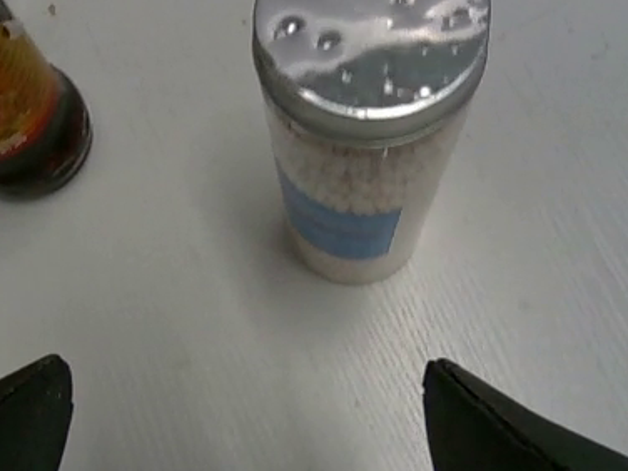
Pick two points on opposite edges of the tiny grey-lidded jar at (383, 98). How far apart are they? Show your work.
Real span ~ 5.0 cm
Opposite edges: (264, 98), (471, 98)
Apparent span = 471 - 264 = 207 px
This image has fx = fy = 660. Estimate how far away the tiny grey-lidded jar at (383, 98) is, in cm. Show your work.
Depth = focal length * real span / apparent span = 660 * 5.0 / 207 = 15.9 cm
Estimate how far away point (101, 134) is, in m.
0.32
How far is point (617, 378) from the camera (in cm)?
27.2
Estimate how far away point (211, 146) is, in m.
0.31
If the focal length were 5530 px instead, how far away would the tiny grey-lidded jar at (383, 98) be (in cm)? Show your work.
Depth = focal length * real span / apparent span = 5530 * 5.0 / 207 = 133.6 cm
